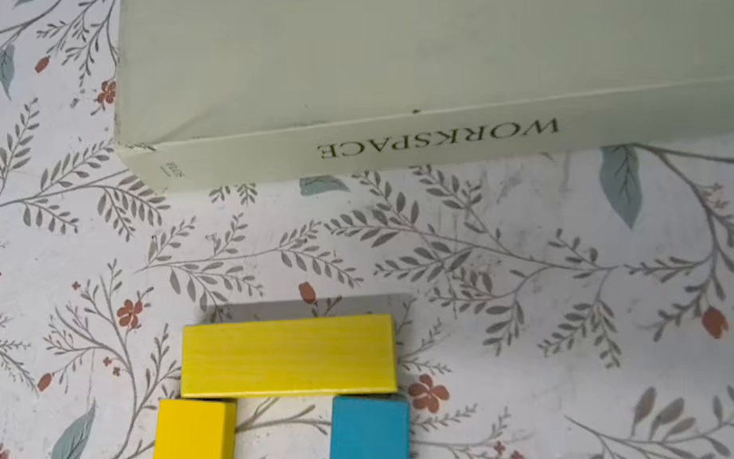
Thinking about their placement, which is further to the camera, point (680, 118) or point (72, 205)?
point (72, 205)

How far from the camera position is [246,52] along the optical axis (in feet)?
0.741

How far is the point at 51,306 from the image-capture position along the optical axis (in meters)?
0.241

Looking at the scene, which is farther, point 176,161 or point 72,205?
point 72,205

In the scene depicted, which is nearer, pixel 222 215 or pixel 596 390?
pixel 596 390

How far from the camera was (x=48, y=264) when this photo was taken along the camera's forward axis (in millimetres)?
247

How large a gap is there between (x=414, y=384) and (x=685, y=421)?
3.83 inches

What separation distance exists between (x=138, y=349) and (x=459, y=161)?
165 millimetres

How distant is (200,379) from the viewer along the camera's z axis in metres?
0.212

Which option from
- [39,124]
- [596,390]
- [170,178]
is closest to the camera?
[596,390]

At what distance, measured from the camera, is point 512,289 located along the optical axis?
0.230 metres

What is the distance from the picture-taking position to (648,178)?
0.786 feet

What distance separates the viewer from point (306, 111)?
0.709 ft

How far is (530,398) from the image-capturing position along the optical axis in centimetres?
21.6

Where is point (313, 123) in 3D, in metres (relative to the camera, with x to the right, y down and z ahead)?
(-0.023, -0.038, 0.215)

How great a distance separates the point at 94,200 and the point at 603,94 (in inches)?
8.98

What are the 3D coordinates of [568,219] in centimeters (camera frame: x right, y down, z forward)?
(8.1, -0.3, 23.7)

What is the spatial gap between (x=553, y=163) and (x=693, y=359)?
0.088 meters

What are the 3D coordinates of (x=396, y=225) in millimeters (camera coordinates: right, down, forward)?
(11, -1, 241)

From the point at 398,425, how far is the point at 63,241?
0.602ft

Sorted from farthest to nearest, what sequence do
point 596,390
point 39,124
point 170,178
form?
point 39,124
point 170,178
point 596,390

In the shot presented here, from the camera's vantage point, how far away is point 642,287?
22.6 cm

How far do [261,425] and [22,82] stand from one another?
223 mm
